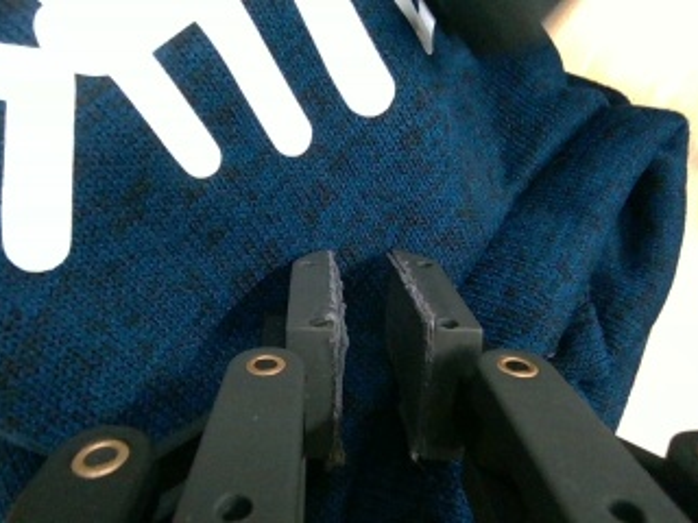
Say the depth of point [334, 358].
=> Roughly 7.6cm.
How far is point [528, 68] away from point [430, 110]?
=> Roughly 5.0cm.
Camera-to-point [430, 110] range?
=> Roughly 14.3cm.
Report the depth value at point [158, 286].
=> Roughly 8.6cm.
